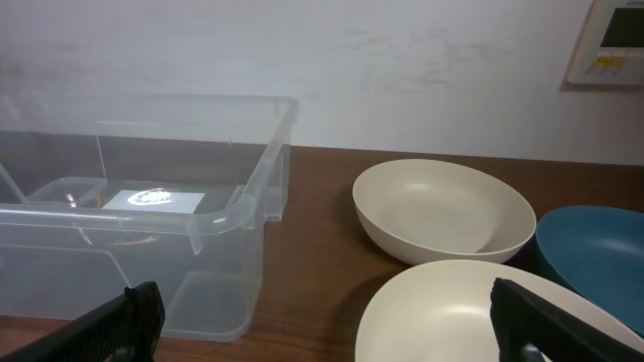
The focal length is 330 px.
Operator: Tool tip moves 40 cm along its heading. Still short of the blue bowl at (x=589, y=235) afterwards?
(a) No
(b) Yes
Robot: a
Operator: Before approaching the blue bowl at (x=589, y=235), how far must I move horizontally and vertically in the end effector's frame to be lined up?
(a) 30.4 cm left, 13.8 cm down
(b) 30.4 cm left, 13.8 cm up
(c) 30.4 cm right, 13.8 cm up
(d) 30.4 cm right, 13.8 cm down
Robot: d
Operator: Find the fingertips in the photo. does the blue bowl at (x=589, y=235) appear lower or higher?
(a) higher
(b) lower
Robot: a
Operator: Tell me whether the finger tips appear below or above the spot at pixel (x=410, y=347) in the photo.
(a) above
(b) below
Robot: a
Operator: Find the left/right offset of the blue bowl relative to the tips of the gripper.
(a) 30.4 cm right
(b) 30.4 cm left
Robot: a
